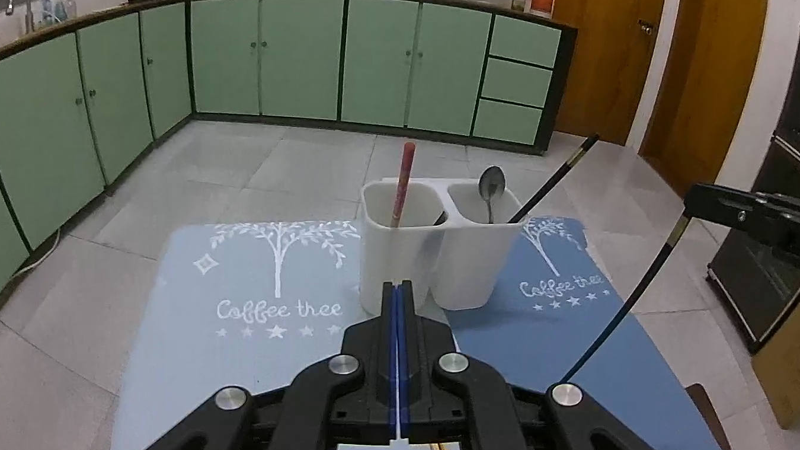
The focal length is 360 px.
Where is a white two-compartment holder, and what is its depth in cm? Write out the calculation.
Position in the image: (455, 261)
Edges: (361, 246), (511, 246)
Size in the image = 511 - 361 = 150 px
Actual size ~ 14.0 cm
Distance from the camera = focal length * actual size / size in the image = 360 * 14.0 / 150 = 33.6 cm
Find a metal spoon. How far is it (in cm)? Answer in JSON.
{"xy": [491, 183], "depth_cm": 35.9}
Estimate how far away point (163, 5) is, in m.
1.406
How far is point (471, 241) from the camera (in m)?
0.318
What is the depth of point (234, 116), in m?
1.992
